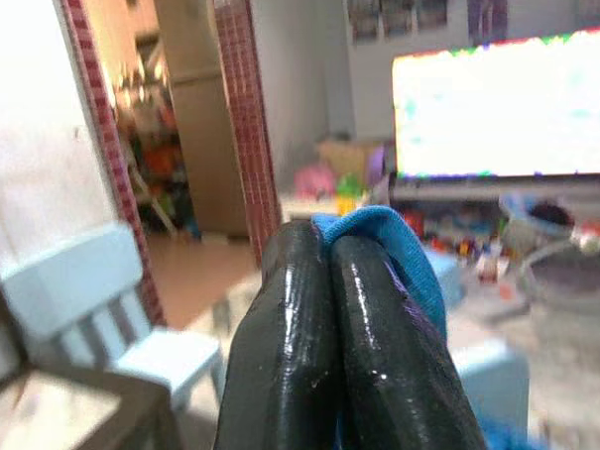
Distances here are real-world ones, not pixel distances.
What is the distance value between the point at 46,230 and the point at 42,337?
0.872 ft

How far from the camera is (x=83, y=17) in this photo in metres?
1.055

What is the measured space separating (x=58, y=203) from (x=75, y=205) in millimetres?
48

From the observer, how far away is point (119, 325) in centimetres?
115.4

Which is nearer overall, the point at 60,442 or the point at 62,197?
the point at 60,442

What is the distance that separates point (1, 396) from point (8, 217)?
40.1 cm

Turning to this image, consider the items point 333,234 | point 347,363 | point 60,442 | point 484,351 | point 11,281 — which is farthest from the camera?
point 11,281

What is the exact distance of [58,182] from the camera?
1.049 metres

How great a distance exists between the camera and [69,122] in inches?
42.03

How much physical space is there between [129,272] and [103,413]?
0.494 metres

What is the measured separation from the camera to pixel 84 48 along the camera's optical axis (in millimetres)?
1069

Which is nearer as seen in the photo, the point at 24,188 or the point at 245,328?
the point at 245,328

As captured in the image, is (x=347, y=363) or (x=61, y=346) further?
(x=61, y=346)

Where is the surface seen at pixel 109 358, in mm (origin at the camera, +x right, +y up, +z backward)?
(-522, -366, -1101)

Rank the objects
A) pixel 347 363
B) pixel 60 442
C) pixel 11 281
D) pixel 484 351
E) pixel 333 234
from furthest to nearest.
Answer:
pixel 11 281, pixel 60 442, pixel 484 351, pixel 333 234, pixel 347 363

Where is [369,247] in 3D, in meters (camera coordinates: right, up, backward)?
(0.014, -0.005, -0.081)

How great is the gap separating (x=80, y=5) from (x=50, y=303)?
77.8cm

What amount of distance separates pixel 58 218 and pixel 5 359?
13.95 inches

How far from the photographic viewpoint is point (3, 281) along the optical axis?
3.006 feet

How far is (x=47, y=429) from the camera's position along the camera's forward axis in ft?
2.352

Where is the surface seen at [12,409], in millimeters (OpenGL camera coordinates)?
(-555, -357, -775)

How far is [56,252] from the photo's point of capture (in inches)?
39.70

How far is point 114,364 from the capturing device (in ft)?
3.605
